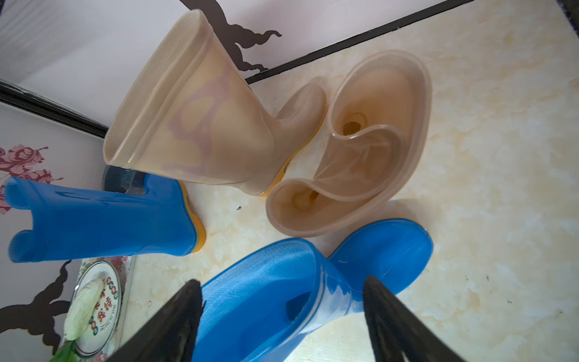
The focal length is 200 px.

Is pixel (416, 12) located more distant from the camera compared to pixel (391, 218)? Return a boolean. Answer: true
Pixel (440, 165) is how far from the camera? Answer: 32.0 centimeters
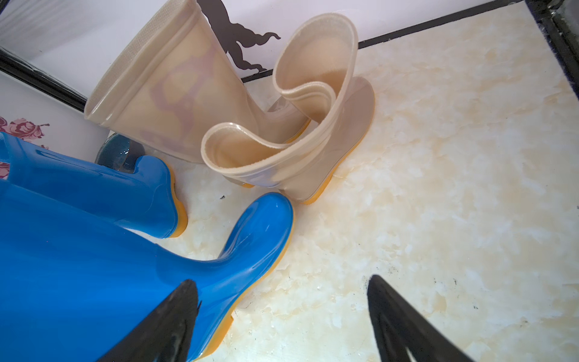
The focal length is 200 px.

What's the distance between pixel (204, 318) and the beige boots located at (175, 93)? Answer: 24.1 centimeters
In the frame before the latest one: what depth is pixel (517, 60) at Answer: 31.3 centimeters
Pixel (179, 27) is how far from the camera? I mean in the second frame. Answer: 21.3 centimeters
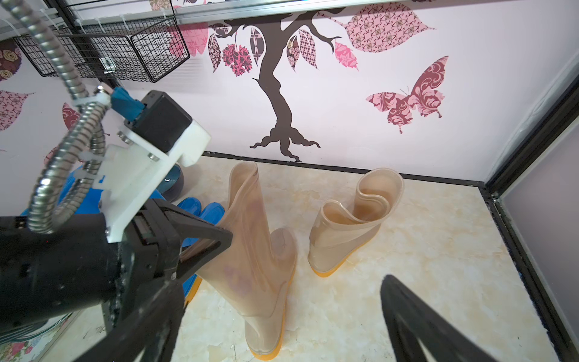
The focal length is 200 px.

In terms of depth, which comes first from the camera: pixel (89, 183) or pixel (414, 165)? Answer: pixel (89, 183)
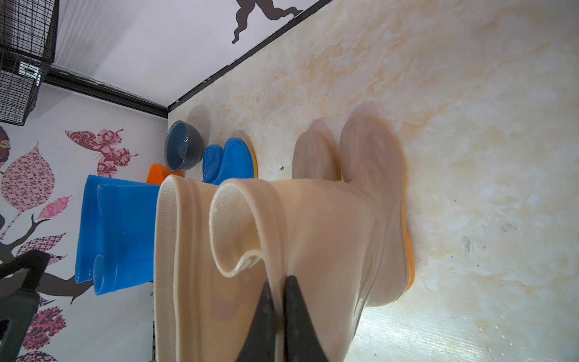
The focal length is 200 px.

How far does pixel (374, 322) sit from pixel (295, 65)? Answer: 46.4 centimeters
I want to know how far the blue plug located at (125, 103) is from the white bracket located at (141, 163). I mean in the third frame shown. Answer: 3.6 centimeters
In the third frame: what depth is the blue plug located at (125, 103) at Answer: 12.4 centimeters
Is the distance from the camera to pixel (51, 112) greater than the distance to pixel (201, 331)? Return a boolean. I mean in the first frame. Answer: true
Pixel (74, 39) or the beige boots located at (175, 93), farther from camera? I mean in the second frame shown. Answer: pixel (74, 39)
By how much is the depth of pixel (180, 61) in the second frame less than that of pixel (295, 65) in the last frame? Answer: 20.9 centimeters
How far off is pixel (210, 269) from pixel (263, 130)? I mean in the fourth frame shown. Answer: 36.0 centimeters
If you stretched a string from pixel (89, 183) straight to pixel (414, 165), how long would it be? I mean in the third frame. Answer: 72.6 centimeters
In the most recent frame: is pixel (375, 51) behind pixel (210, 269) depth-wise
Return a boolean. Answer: true
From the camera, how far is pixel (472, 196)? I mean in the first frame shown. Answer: 29.5 centimeters
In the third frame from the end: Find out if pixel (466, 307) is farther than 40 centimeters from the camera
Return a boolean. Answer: false
